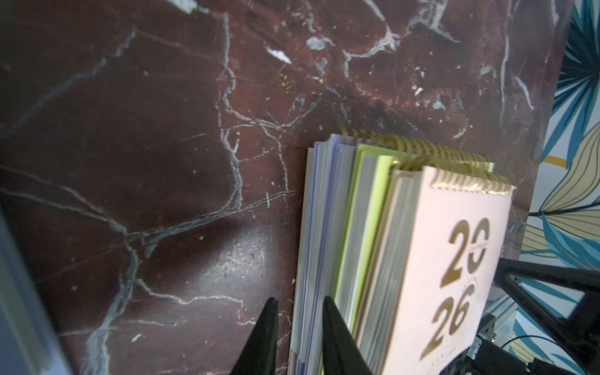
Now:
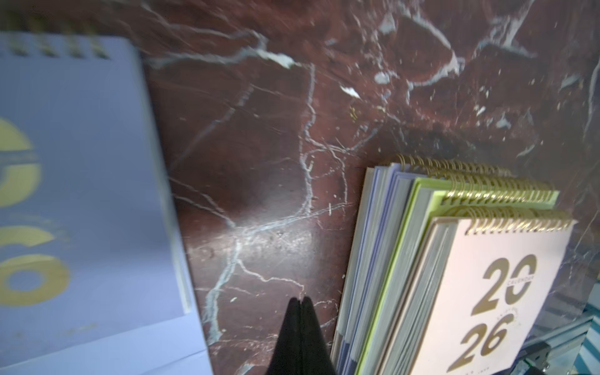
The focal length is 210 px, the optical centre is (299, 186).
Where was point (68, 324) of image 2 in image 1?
out of view
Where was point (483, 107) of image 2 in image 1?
[420, 87]
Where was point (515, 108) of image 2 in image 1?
[447, 91]
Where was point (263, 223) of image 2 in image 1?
[173, 224]
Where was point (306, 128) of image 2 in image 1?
[225, 96]
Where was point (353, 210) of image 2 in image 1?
[297, 199]
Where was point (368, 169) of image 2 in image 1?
[310, 149]
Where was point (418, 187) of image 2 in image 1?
[362, 155]
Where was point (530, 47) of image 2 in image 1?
[454, 32]
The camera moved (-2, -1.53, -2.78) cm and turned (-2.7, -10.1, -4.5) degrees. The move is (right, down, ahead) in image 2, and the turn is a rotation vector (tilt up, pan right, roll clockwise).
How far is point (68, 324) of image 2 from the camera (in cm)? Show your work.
Match in image 1: out of view, so can't triangulate
Estimated depth ≈ 10.6 cm
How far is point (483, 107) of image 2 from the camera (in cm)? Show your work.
Match in image 1: (420, 87)
Lens distortion: small
Without the rotation = (420, 87) rotated by (2.7, 10.1, 4.5) degrees = (489, 73)
Shift in y = 73 − 107 = -34 px
Pixels from centre = 73 − 186 = -113 px
Depth = (focal length × move down − pixels from centre × move ahead) / shift = (210 × (-1.53) − (-113) × (-2.78)) / (-34) = (-321.3 − 314.14) / (-34) = -635.44 / (-34) = 18.7 cm
